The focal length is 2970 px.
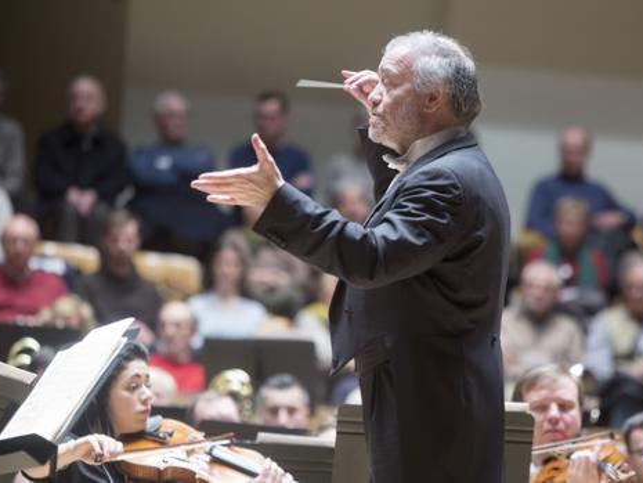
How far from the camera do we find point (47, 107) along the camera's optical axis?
22.3 metres

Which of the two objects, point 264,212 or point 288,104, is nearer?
point 264,212

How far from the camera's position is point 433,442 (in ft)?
21.0

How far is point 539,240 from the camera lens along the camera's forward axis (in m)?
18.9

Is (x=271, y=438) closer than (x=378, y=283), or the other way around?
(x=378, y=283)

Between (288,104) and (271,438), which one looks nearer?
(271,438)

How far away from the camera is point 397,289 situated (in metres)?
6.44

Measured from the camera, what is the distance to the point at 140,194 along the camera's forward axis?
61.8 feet

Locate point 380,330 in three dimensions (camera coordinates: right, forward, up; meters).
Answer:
(0.13, 6.46, -0.19)

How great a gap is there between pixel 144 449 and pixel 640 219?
14039 millimetres

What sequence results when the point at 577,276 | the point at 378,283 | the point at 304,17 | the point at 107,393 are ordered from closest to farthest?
1. the point at 378,283
2. the point at 107,393
3. the point at 577,276
4. the point at 304,17

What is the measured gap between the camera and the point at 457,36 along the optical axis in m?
21.7

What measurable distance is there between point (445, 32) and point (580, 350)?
5583mm

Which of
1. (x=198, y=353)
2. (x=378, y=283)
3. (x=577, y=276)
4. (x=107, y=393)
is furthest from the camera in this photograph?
(x=577, y=276)

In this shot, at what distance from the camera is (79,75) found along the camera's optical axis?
22.2 m

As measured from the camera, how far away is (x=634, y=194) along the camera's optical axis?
22.4m

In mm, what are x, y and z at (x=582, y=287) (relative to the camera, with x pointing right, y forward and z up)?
(1613, 18350, -282)

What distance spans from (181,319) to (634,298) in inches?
126

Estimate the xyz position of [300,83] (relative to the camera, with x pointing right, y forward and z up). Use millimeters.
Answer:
(-52, 7489, 397)

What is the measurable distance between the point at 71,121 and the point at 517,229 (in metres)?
4.39

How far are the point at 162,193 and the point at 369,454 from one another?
1218 cm

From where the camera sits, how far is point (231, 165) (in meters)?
19.6

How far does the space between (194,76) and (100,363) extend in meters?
15.0
